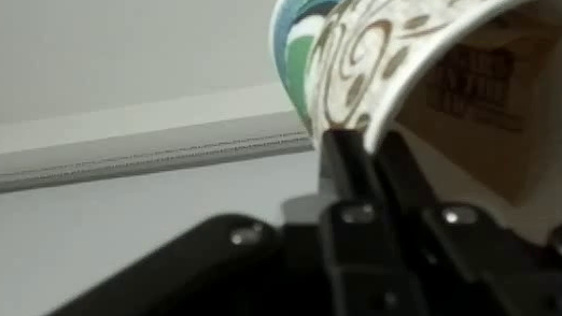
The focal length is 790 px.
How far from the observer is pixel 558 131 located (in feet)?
0.713

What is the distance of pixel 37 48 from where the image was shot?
1.369 meters

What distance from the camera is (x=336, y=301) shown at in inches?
3.98

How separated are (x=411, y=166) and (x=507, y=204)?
81mm

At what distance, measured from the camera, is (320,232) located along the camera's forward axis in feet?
0.416

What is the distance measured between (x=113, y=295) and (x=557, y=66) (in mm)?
151

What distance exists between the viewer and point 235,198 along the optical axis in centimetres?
108.6

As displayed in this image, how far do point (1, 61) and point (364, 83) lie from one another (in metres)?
1.317

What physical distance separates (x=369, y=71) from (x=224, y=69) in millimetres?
1244

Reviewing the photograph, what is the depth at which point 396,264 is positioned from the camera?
11.3 cm

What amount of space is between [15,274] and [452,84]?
833mm

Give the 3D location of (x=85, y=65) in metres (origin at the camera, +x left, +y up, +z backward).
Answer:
(0.351, 0.167, -1.383)

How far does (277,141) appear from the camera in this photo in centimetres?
121.8

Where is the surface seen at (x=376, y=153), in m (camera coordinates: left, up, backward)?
(-0.019, 0.001, -0.158)

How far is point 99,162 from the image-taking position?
48.55 inches

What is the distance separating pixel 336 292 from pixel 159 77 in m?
1.326

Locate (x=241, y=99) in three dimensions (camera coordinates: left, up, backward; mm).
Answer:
(67, 99, -1324)

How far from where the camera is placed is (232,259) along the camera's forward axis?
0.114 metres
